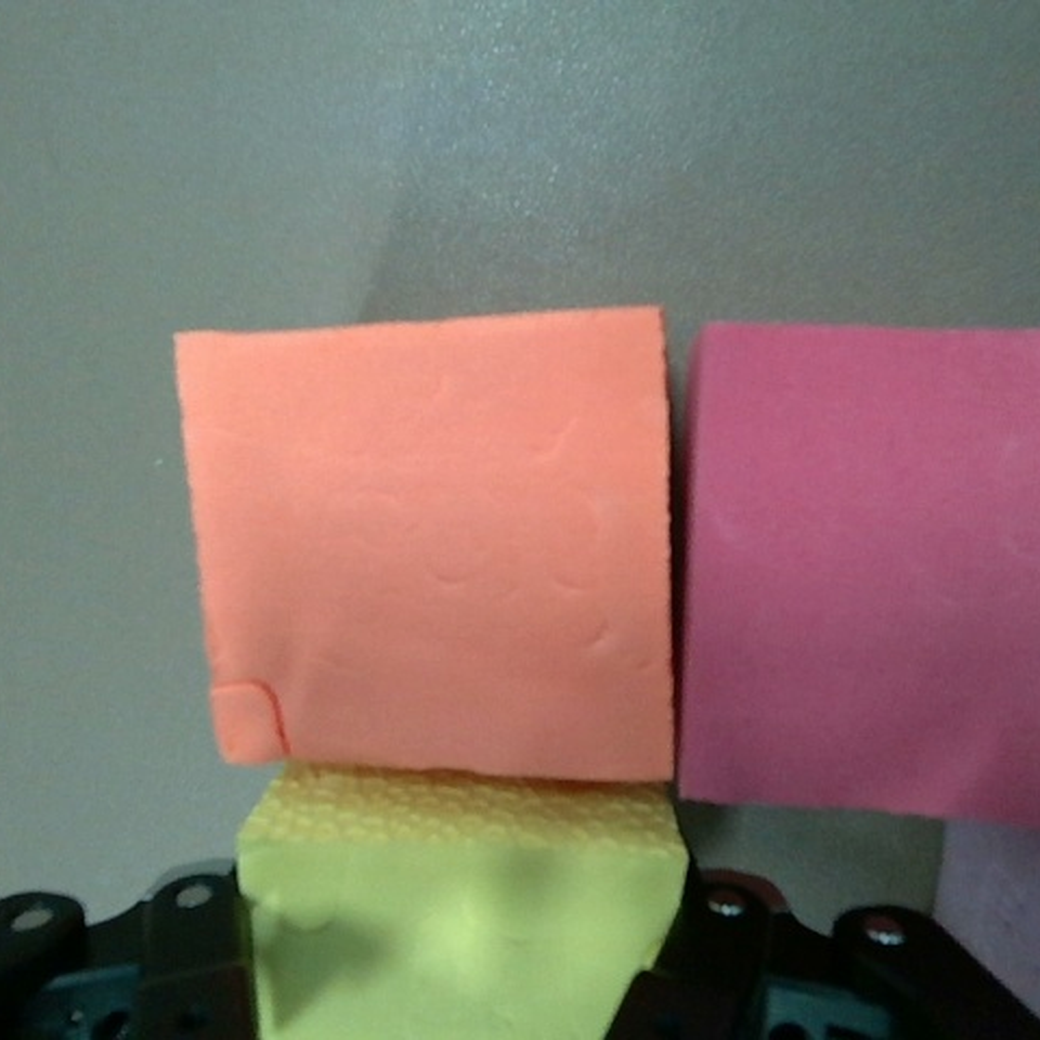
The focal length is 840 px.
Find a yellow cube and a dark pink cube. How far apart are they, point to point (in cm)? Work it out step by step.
Yellow cube: at (462, 889), depth ≈ 10.9 cm
Dark pink cube: at (950, 575), depth ≈ 9.7 cm
Offset in the image plane ≈ 7.1 cm
Depth offset = 10.9 − 9.7 = 1.2 cm
Distance = √(offset in the image plane² + depth offset²) = √(7.1² + 1.2²) = 7.2 cm
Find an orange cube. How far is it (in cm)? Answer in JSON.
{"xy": [430, 542], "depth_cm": 10.6}
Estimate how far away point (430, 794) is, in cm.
11.9
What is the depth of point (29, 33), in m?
0.16
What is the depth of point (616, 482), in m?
0.10
